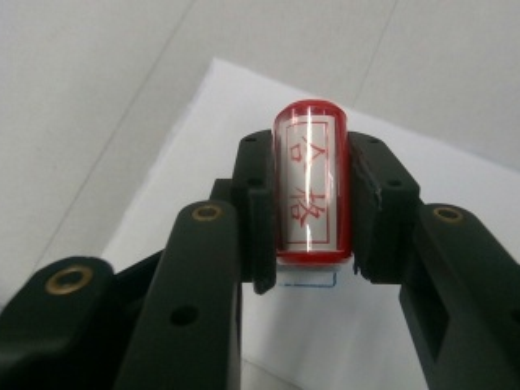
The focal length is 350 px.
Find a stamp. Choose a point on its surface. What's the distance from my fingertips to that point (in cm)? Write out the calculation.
Where the fingertips would meet: at (300, 179), depth: about 10.8 cm
Stamp: at (312, 184), depth: about 10.0 cm
Ahead = object depth - fingertip depth = 10.0 - 10.8 = -0.8 cm
Right of the fingertips: about 0.3 cm
Down from the fingertips: about 0.2 cm
Straight-line distance = sqrt(ahead^2 + right^2 + down^2) = sqrt((-0.8)^2 + 0.3^2 + 0.2^2) = 0.9 cm
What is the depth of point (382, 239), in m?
0.086
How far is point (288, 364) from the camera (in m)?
0.127
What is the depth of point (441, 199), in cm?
14.2
